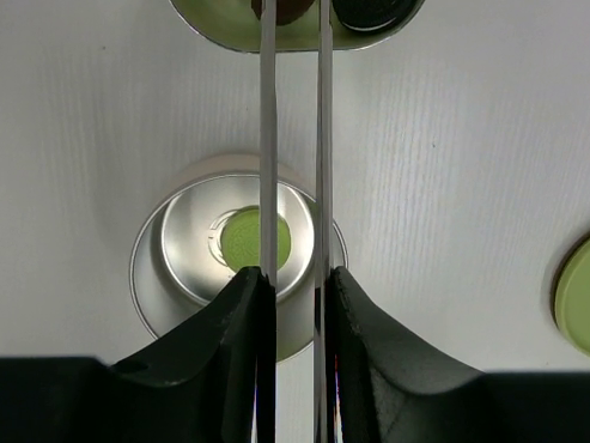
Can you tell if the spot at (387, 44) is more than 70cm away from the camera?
No
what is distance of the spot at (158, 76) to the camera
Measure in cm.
26.9cm
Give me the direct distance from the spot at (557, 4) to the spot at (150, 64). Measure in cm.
25.0cm
